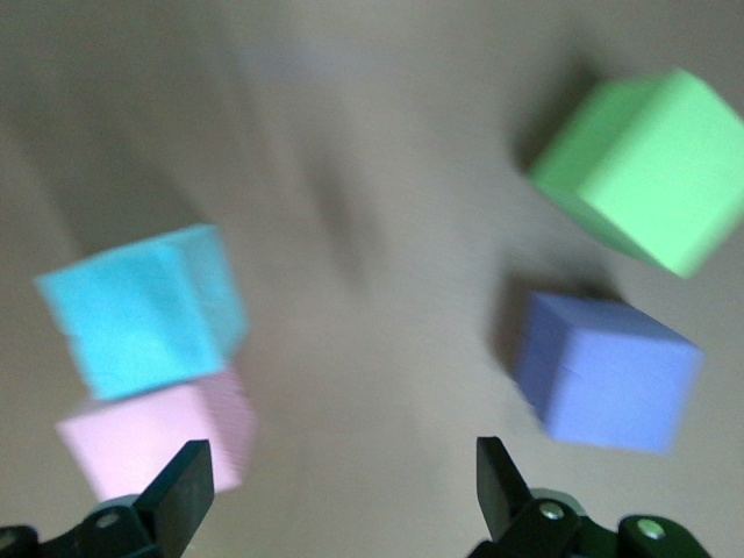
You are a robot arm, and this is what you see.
**Question:** If the robot grabbed at the view's centre and missed the pink cube at (122, 441), on which side of the pink cube at (122, 441) did that attempt land, left or right?
**Answer:** Right

**Question:** If someone viewed this photo upside down, would the blue cube at (148, 310) look higher than the pink cube at (122, 441) to them?
**Answer:** No

**Question:** If a marble started at the blue cube at (148, 310) and rolled straight toward the right edge of the photo, would it cross the photo's centre line?
**Answer:** Yes

